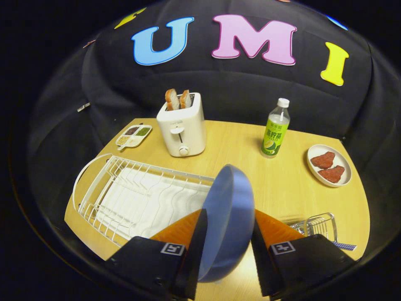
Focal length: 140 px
> The green-labelled bottle @ (276, 127) — depth? Use inches. No need to be exact. Just the number.
12
> the small sectioned dish @ (134, 136) vs the white toaster @ (181, 129), which is further away
small sectioned dish
> Now determine: pixel (195, 111) or pixel (246, 144), which is farther from the camera?
pixel (246, 144)
> How far back from the lens is pixel (201, 213)? Use inches. No need to be exact. Just the number.
5
> Along the viewing direction, how far away is pixel (230, 235)? Use inches. No need to be exact. Just the number.
3
> Pixel (188, 150) — depth? Use inches. No need to be exact. Just the number.
15
